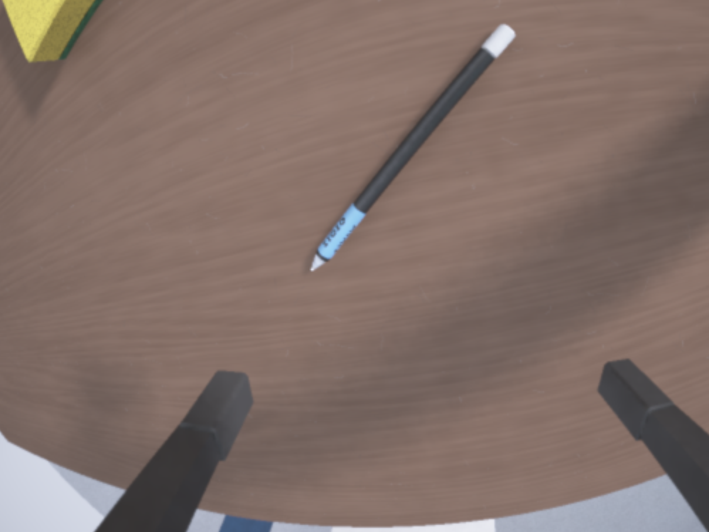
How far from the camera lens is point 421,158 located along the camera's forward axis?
16.4 centimetres

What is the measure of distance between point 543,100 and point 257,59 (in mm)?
132

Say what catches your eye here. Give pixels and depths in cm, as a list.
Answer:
- pen (414, 141): 15.4 cm

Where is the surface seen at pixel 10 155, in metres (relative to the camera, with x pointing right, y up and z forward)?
(-0.284, 0.081, 0.212)

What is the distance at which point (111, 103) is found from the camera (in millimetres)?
179

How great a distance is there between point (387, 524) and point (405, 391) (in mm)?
203

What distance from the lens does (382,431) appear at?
0.822 ft

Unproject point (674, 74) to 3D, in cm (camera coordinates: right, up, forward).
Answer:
(15.1, 9.0, 11.8)

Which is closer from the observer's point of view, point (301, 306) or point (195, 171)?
point (195, 171)

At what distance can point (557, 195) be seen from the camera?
15.9cm

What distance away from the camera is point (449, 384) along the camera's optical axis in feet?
0.72

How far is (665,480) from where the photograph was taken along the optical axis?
136.3 cm

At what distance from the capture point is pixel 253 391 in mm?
255

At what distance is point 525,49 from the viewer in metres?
0.13

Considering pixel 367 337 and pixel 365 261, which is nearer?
pixel 365 261

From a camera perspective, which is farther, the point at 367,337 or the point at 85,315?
the point at 85,315

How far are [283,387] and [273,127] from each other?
0.17 metres

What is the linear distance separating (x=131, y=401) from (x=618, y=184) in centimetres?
41.0
